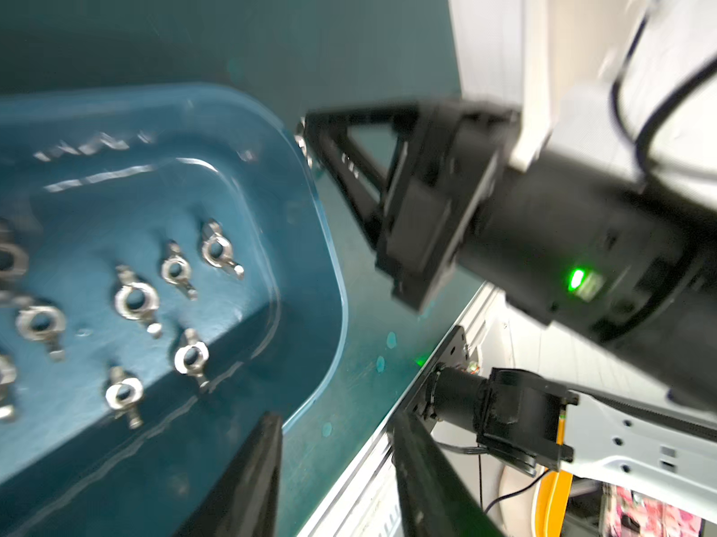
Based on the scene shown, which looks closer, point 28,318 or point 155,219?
point 28,318

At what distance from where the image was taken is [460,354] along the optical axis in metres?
0.450

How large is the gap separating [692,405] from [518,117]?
0.105 meters

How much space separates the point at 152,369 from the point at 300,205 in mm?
123

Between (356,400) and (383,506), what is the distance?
5.15 inches

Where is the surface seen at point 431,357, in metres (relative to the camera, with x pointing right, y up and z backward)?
(0.094, -0.109, -0.406)

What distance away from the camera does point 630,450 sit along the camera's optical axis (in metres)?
0.282

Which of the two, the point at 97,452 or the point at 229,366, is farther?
the point at 229,366

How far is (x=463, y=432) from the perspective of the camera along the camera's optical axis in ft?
1.325

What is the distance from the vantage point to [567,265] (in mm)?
112

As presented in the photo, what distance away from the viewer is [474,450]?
37.3 cm

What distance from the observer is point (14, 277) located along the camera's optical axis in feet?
0.408

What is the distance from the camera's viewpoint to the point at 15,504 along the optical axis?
0.422 ft

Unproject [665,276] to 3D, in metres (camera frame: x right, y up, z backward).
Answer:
(0.100, -0.002, -0.105)

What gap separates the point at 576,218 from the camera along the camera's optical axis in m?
0.110

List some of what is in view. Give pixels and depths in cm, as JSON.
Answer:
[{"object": "end wall", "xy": [299, 255], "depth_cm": 19.9}]

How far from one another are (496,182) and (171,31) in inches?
7.78

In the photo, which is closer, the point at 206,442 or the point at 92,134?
the point at 92,134
